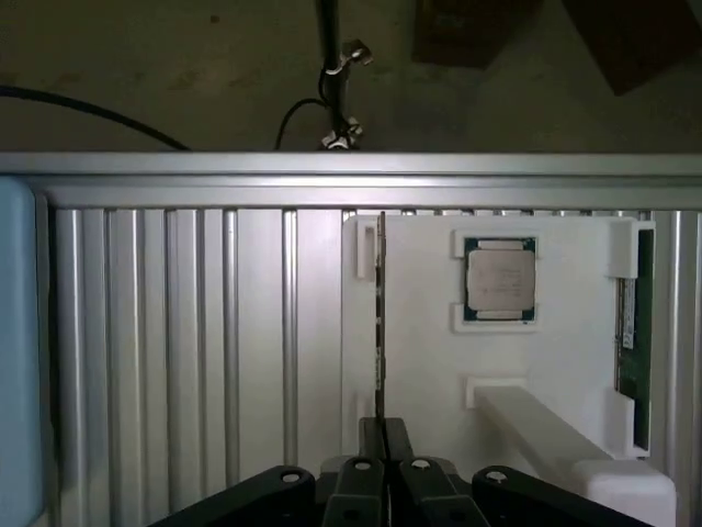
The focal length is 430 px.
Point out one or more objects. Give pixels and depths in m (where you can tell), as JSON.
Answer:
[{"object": "ram", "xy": [378, 317]}, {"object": "white holder", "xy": [427, 363], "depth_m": 0.283}]

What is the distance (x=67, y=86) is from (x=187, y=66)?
1.051 feet

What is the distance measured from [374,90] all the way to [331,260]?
0.96 metres

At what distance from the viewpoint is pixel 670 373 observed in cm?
29.3

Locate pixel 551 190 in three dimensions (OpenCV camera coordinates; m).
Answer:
(0.136, -0.053, 0.290)

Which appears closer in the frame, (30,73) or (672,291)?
(672,291)

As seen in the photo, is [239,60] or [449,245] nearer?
[449,245]

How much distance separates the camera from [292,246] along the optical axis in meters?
0.29

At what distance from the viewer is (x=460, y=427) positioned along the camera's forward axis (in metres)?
0.28

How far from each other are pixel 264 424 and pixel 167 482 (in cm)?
7.7

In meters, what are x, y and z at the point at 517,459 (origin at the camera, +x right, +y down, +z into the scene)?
(0.111, 0.127, 0.285)

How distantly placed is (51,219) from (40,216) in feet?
0.09

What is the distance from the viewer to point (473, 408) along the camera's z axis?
0.28 metres

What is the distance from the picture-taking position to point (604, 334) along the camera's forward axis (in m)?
0.28

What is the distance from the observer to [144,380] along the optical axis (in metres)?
0.29

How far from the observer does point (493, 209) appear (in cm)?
29.0

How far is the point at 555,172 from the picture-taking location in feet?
0.95
